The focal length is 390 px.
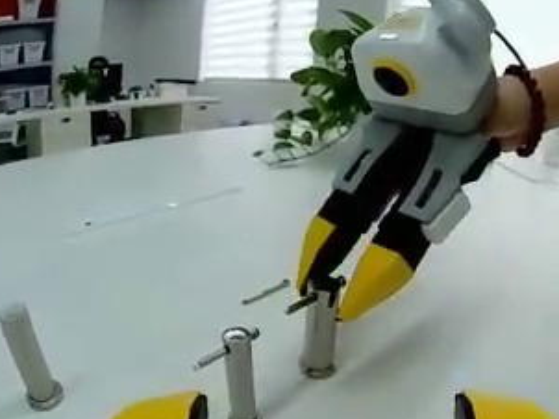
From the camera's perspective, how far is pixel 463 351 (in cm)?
25.5

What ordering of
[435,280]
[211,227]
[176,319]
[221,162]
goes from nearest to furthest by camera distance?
[176,319] → [435,280] → [211,227] → [221,162]

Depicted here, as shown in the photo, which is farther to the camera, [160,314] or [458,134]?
[160,314]

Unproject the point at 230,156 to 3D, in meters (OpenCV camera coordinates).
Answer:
(-0.113, -0.120, 0.888)

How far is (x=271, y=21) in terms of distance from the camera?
11.380ft

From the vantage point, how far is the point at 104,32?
4826mm

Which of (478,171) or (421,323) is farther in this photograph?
(421,323)

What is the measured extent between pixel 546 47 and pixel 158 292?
8.208 feet

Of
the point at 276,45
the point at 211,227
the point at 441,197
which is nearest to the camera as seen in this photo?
the point at 441,197

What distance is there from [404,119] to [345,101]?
629 millimetres

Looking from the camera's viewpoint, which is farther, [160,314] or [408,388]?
[160,314]

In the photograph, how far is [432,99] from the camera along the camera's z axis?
0.197 meters

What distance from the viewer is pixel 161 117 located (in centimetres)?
355.5

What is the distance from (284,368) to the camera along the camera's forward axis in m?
0.245

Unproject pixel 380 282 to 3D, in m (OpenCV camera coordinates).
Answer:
(0.055, 0.040, 0.206)

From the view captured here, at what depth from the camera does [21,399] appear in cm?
19.1

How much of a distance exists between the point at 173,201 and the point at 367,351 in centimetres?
39.5

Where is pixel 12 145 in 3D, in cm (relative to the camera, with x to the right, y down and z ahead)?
(-307.0, -74.6, 367.9)

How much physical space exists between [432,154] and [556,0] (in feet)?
8.166

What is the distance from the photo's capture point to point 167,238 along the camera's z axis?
1.454 feet

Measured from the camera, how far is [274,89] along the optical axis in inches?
138.67

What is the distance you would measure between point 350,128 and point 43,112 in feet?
8.535

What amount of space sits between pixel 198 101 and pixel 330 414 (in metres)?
3.384
